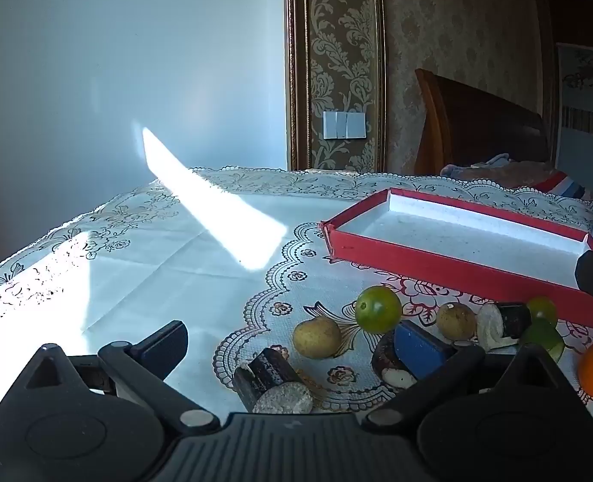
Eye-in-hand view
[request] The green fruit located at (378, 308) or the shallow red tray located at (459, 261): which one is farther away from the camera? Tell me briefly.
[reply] Probably the shallow red tray.
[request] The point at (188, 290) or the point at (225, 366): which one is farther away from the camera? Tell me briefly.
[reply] Probably the point at (188, 290).
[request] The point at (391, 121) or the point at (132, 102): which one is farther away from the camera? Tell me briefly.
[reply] Probably the point at (391, 121).
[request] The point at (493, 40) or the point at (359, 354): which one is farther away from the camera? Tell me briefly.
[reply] Probably the point at (493, 40).
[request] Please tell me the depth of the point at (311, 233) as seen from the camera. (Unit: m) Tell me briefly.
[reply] 0.387 meters from the camera.
